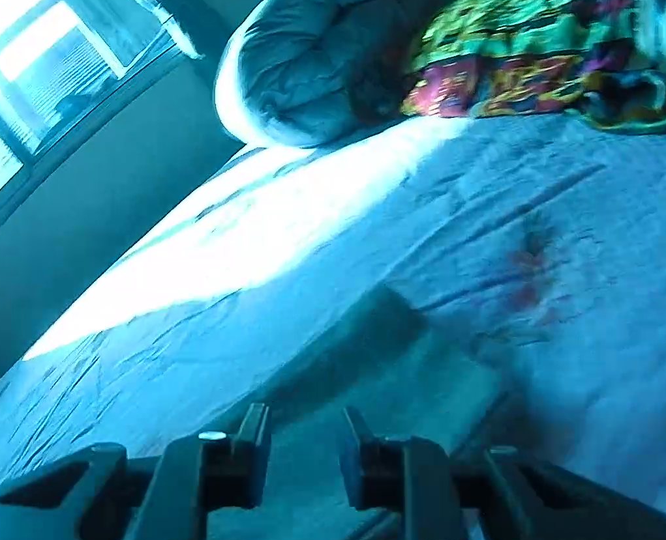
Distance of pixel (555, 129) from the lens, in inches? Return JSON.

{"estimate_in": 14.7}

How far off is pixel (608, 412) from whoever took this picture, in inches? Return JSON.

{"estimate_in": 6.4}

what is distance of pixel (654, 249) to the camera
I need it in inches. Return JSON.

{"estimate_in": 8.2}

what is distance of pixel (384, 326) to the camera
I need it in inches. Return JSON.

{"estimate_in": 10.3}

